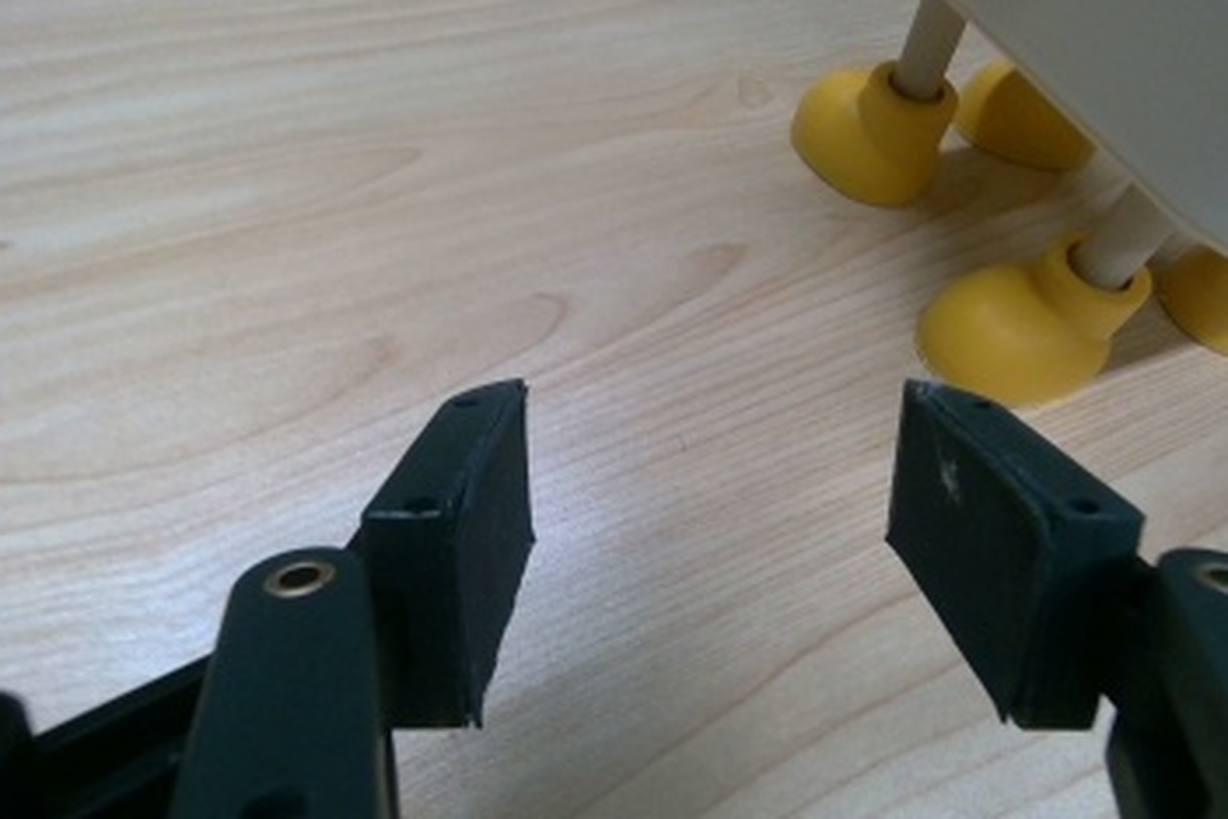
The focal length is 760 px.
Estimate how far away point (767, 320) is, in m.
0.188
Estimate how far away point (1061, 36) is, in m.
0.122
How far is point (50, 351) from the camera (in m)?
0.162
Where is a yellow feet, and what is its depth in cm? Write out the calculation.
Pixel: (865, 134)
Edge pixels: (799, 106), (935, 152)
Size in the image = √((935 - 799)² + (152 - 106)²) = 144 px
Real size ≈ 4.1 cm
Distance from the camera = focal length · real size / size in the image = 760 · 4.1 / 144 = 21.6 cm
